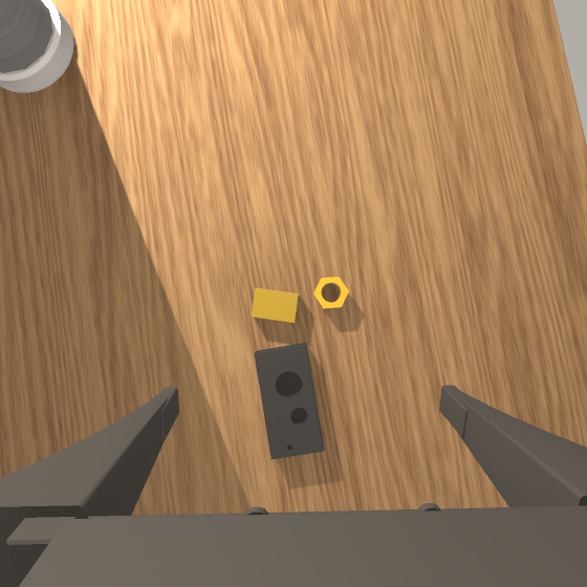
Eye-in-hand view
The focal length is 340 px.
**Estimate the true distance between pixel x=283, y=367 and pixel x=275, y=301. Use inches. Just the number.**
2.2

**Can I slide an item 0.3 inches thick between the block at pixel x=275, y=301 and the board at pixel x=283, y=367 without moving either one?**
Yes.

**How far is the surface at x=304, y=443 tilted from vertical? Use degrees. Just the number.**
90

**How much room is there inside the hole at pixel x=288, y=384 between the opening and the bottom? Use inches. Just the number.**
0.5

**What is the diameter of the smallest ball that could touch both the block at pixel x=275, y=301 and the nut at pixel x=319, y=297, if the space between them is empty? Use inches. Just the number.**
0.5

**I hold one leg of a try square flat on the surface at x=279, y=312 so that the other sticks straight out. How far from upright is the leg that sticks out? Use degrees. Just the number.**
0

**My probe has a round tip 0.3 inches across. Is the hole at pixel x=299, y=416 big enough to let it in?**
Yes.

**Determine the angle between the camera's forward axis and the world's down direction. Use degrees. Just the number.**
4

